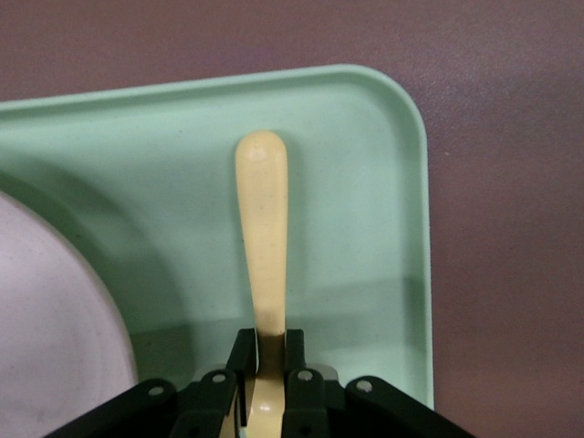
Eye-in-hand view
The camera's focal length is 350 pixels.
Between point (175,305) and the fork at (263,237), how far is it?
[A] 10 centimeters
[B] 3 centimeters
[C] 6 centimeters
C
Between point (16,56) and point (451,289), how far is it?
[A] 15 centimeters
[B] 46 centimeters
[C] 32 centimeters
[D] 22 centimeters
D
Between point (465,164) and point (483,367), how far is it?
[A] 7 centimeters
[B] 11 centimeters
B
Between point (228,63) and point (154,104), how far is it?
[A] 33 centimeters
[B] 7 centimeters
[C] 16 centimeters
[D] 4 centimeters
D
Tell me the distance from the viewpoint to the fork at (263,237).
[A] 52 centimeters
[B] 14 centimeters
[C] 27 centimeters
B
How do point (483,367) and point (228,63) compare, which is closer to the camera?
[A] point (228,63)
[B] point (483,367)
A
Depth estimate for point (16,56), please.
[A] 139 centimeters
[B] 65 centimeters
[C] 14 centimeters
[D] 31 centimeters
C
